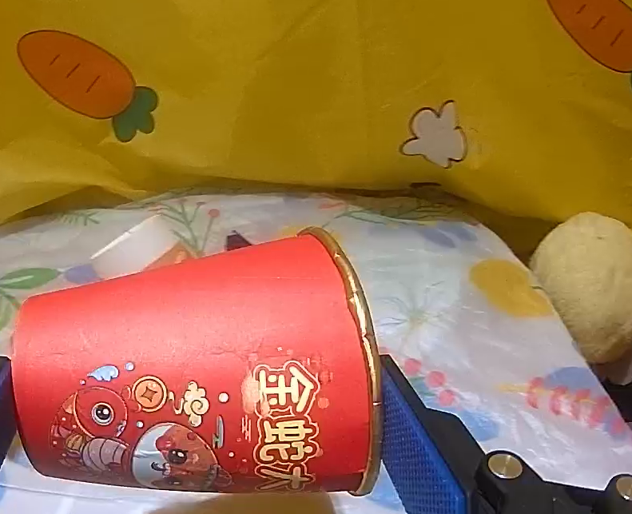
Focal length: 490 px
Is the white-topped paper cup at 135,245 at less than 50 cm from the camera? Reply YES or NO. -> YES
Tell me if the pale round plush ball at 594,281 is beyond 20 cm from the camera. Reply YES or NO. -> YES
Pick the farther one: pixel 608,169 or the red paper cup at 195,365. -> pixel 608,169
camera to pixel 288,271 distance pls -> ~11.9 cm
